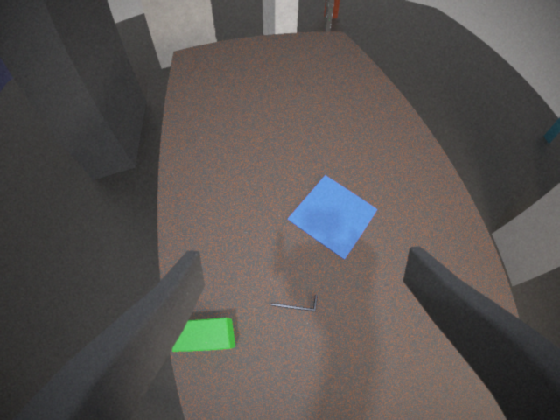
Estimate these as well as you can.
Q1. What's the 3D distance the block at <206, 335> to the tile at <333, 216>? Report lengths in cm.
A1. My estimate is 25.1 centimetres.

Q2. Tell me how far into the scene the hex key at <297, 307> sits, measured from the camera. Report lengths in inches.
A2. It's roughly 12.8 inches from the lens.

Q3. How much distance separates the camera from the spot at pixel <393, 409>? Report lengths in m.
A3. Depth: 0.254 metres.

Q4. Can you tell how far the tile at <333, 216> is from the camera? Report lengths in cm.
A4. That's 39.1 centimetres.

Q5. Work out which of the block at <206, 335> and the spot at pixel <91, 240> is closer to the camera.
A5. Closer: the block at <206, 335>

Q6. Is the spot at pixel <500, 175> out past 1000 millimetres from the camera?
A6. yep

